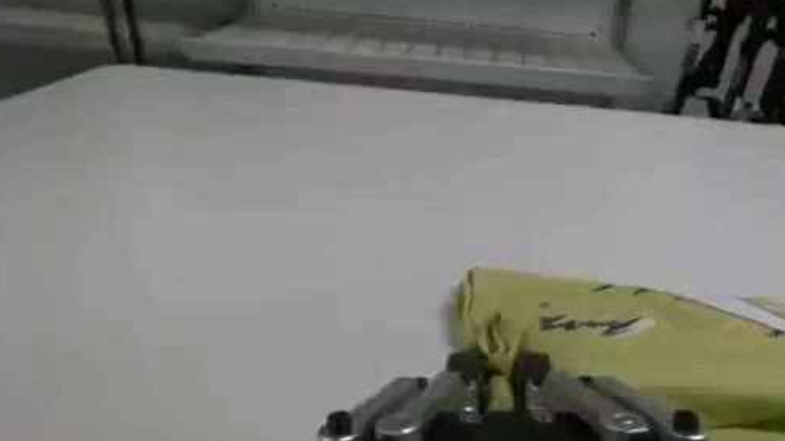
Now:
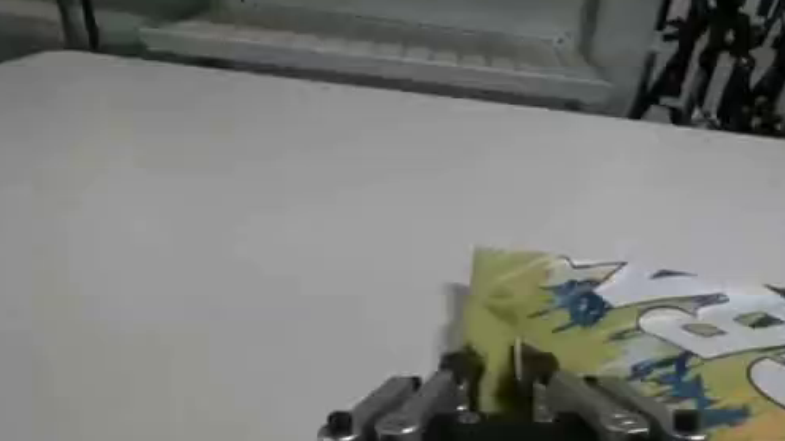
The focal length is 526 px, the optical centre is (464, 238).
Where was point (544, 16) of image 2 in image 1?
[577, 10]
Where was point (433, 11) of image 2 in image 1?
[464, 9]
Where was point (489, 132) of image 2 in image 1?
[545, 140]
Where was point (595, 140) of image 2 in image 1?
[653, 145]
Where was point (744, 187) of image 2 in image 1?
out of view
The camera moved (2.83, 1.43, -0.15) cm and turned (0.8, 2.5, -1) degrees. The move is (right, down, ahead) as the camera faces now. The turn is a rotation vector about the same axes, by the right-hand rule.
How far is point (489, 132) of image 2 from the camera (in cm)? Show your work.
In image 1: (545, 140)
Lens distortion: small
Without the rotation = (545, 140) rotated by (-0.8, -2.5, 1) degrees = (523, 149)
Parallax in x = 523 - 489 = 34 px
Pixels from centre = 523 - 464 = 59 px
Depth = (focal length · move right - pixels from centre · move ahead) / parallax = (526 · 2.83 - 59 · (-0.15)) / 34 = (1488.58 - (-8.85)) / 34 = 1497.43 / 34 = 44.0 cm
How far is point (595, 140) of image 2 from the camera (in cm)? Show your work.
In image 1: (653, 145)
Lens distortion: small
Without the rotation = (653, 145) rotated by (-0.8, -2.5, 1) degrees = (629, 157)
Parallax in x = 629 - 595 = 34 px
Pixels from centre = 629 - 464 = 165 px
Depth = (focal length · move right - pixels from centre · move ahead) / parallax = (526 · 2.83 - 165 · (-0.15)) / 34 = (1488.58 - (-24.75)) / 34 = 1513.33 / 34 = 44.5 cm
